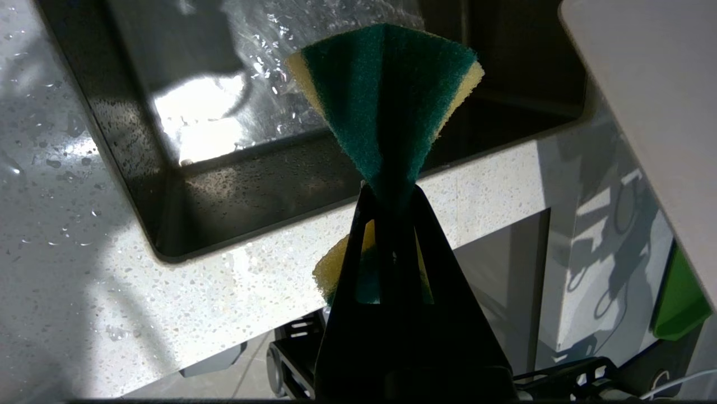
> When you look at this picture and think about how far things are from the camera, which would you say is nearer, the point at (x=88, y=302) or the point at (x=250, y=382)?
point at (x=88, y=302)
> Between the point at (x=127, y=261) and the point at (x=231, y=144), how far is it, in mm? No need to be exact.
231
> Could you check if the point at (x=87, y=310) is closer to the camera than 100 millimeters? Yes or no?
no
